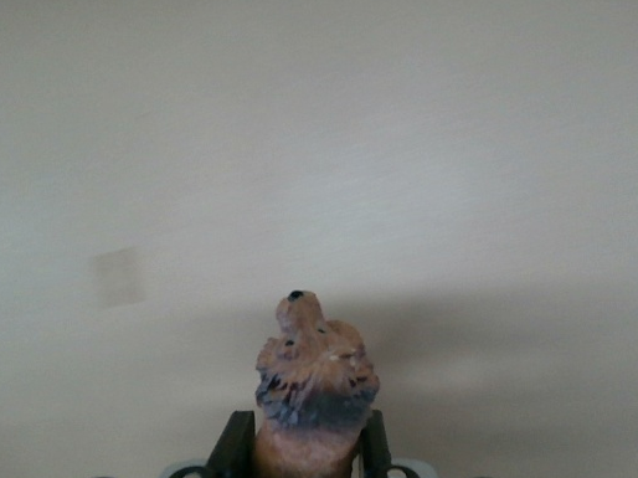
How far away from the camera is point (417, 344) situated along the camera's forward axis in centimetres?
23.8

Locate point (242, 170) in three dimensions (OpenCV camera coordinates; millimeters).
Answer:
(-39, -35, 250)

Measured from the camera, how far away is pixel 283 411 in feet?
0.414

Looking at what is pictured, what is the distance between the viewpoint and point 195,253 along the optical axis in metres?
0.252

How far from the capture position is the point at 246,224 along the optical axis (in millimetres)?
249

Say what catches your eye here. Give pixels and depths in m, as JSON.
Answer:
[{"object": "lion statue", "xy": [307, 420], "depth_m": 0.126}]

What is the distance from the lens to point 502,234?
0.768ft

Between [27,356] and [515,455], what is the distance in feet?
0.856

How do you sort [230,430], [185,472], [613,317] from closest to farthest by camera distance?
[185,472]
[230,430]
[613,317]

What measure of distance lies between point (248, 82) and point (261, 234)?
0.078 meters

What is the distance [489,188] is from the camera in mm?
235

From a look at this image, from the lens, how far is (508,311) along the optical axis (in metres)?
0.233

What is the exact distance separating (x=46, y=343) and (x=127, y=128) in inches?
4.86

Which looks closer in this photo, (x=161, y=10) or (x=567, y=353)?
(x=567, y=353)

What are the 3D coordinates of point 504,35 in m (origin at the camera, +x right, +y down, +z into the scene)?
(0.092, -0.100, 0.236)

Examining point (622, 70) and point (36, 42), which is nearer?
point (622, 70)

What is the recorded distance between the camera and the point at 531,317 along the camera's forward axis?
231mm

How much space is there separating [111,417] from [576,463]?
24.0cm
